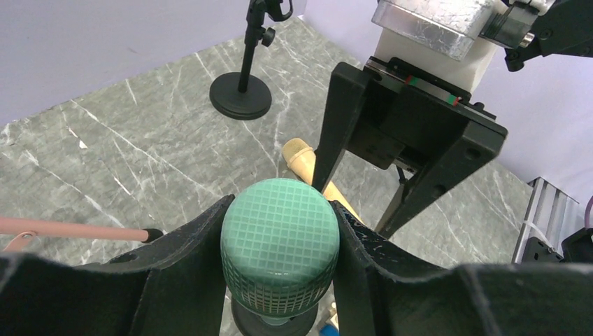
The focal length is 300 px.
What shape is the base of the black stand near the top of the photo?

A round disc

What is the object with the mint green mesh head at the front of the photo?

A microphone

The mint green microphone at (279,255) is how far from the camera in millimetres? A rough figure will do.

Approximately 96 mm.

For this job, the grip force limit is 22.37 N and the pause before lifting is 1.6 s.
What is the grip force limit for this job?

22.37 N

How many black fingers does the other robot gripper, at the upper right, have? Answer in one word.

Two

